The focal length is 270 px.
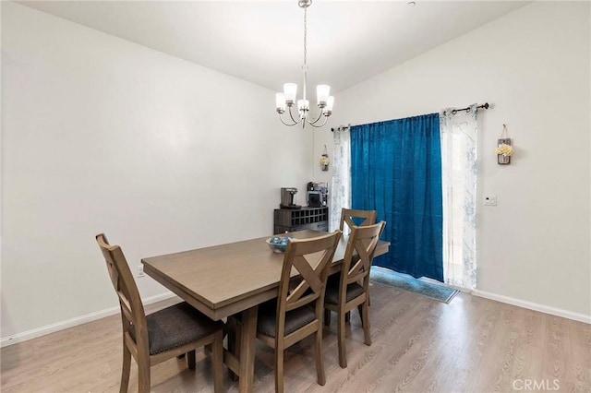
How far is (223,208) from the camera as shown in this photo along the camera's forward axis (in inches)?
138

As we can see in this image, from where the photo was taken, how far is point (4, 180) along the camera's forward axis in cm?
210

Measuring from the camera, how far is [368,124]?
13.0 ft

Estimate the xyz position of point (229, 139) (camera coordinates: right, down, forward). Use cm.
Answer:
(-87, -75, 356)

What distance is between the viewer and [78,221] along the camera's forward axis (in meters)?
2.44

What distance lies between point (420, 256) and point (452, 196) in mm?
855

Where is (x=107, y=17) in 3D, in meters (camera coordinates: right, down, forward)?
(-1.64, -1.56, 2.36)

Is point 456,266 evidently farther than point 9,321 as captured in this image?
Yes

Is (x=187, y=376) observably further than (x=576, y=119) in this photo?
No

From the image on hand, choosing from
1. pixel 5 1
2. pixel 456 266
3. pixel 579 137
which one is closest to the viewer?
pixel 5 1

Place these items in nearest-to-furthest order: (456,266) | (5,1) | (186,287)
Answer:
1. (186,287)
2. (5,1)
3. (456,266)

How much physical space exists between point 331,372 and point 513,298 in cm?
235

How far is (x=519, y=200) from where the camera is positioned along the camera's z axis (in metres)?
2.84

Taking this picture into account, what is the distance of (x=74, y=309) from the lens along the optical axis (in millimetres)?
2451

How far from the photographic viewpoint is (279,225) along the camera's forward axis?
4047 millimetres

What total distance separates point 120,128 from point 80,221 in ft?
3.10

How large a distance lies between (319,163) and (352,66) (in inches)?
64.1

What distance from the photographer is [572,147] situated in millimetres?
2555

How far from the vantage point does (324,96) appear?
2176 mm

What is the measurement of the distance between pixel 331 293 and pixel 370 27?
264 centimetres

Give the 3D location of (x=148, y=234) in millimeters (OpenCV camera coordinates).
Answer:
(-1559, 406, 2863)

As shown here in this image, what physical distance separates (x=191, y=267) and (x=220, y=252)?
1.23 ft

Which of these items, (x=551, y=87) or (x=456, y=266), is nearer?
(x=551, y=87)
